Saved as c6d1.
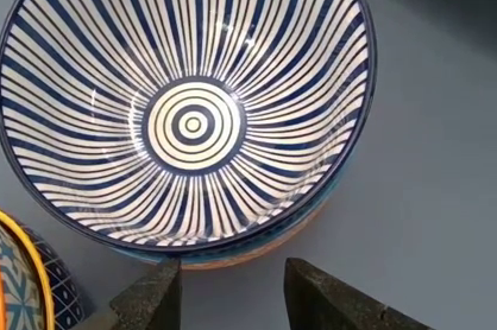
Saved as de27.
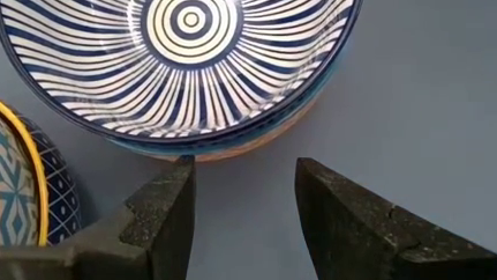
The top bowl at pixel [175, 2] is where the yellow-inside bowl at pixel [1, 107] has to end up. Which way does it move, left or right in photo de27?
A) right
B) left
A
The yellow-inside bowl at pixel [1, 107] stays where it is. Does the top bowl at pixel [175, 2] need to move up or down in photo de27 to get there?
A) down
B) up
A
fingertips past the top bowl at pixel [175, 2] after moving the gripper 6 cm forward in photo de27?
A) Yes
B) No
B
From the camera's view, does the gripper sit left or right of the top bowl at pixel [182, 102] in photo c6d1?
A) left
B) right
B
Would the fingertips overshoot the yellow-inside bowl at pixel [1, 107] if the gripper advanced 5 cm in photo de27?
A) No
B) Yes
B
